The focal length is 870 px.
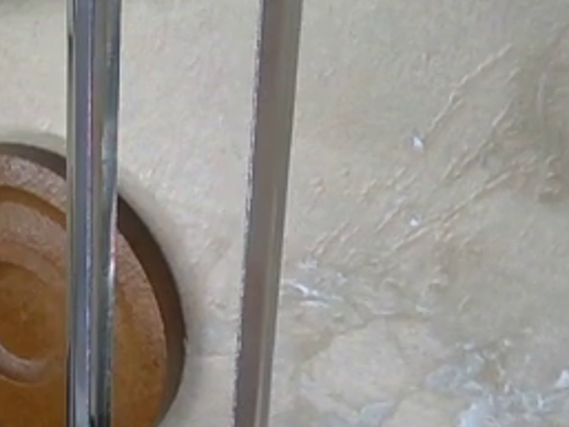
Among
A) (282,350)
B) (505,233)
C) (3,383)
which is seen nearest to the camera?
(505,233)

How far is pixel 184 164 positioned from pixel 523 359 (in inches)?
4.02

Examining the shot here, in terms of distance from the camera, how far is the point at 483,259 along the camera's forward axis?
22.3 centimetres

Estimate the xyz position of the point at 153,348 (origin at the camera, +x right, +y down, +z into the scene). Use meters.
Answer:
(-0.037, 0.039, 0.246)

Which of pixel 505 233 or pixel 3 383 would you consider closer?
pixel 505 233

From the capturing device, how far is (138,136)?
0.24m

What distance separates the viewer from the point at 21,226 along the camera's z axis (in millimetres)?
251

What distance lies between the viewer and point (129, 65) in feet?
0.78

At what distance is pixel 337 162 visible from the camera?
228 millimetres

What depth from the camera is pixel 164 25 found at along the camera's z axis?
0.23 metres

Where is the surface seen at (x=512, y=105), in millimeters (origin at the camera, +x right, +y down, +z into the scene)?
(51, -24, 212)

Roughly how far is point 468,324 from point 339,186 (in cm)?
4.8

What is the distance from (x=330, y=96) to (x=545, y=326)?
7.8cm

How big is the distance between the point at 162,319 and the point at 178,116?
0.184 ft

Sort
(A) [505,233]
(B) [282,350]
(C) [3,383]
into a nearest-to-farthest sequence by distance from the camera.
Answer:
(A) [505,233], (B) [282,350], (C) [3,383]

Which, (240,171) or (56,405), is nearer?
(240,171)

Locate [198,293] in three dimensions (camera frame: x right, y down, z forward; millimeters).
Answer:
(-25, 23, 250)

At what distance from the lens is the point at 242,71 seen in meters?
0.23

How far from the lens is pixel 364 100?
22.2 cm

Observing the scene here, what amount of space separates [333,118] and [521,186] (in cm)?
4.8

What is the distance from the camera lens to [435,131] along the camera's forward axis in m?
0.22

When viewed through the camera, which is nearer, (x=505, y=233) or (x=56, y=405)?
(x=505, y=233)
